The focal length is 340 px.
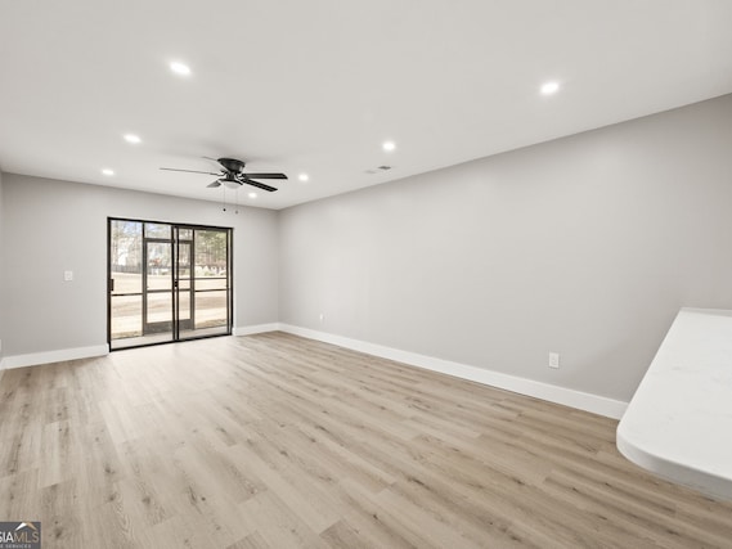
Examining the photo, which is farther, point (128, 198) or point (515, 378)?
point (128, 198)

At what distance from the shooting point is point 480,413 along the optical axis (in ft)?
10.3

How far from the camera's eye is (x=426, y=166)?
4.26m

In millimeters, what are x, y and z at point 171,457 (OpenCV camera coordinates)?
(-1353, 1274, 2419)

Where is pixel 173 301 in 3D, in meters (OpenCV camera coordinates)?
(-3.46, 0.49, 6.24)

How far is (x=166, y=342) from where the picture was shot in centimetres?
604

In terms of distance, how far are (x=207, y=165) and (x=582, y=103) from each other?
3.95m

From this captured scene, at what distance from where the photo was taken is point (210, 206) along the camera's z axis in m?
6.40

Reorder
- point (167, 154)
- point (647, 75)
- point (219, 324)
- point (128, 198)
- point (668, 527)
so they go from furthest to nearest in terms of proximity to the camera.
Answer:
point (219, 324), point (128, 198), point (167, 154), point (647, 75), point (668, 527)

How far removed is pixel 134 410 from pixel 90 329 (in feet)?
9.29

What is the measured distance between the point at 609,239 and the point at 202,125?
378cm

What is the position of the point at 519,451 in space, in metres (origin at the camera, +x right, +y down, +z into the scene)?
(1.11, 1.28, 2.47)

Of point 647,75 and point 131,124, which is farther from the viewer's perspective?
point 131,124

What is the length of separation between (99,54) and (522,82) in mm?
2710

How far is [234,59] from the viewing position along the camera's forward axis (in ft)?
7.06

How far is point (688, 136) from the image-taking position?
2.67 m

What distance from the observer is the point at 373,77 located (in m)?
2.34

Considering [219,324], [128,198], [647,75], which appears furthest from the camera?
[219,324]

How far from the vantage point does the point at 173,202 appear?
598 centimetres

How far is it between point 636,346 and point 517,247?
1.35m

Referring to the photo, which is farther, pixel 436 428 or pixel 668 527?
pixel 436 428

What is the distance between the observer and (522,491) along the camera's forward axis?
2028 mm

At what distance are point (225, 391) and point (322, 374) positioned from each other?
3.66 feet
